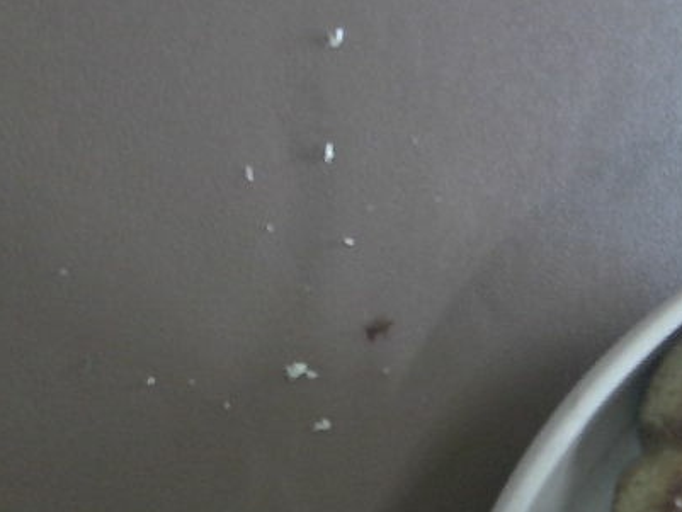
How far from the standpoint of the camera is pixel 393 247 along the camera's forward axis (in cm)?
14.3

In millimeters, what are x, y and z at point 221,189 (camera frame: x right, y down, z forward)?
(-20, -11, 133)

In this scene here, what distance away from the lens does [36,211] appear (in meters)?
0.12

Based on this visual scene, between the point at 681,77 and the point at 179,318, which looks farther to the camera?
the point at 681,77

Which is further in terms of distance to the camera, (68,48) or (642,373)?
(642,373)

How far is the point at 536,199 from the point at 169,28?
0.240ft

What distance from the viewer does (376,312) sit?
0.471 ft

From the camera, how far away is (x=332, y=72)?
0.14 meters

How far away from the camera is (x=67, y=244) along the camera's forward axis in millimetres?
127

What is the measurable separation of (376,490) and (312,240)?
4.9cm

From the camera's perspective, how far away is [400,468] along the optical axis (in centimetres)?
14.8

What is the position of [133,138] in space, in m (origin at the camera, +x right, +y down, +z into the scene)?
(-0.033, -0.019, 0.128)

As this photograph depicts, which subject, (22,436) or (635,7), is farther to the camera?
(635,7)

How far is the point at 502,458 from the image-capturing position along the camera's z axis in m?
0.15

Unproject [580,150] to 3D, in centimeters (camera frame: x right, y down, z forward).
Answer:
(4.7, -2.1, 15.3)

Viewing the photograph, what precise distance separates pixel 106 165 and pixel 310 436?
0.06 meters

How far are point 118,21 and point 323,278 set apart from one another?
0.174 ft

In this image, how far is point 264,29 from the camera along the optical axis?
0.436 feet

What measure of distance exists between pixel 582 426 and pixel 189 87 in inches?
3.71

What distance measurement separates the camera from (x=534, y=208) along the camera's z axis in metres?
0.15

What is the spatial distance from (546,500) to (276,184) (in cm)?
7.9
